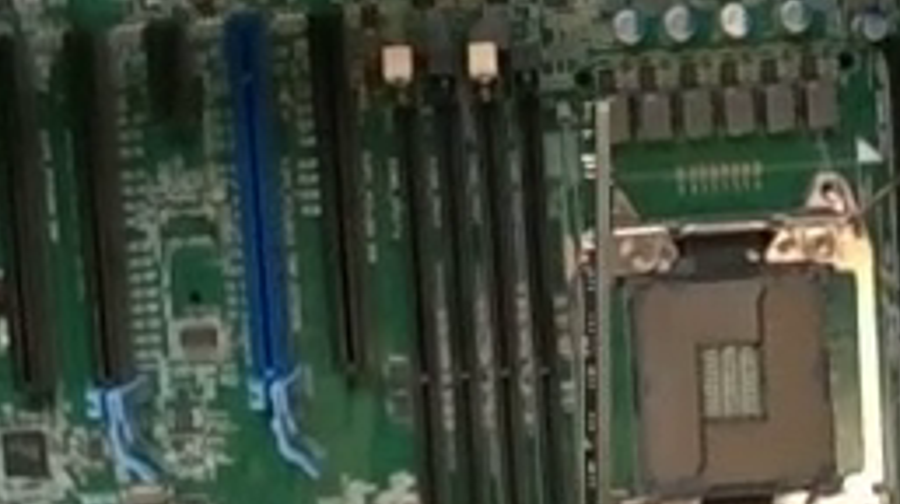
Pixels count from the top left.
For the processor chip at pixel [726, 355], the width is 2.0 in.
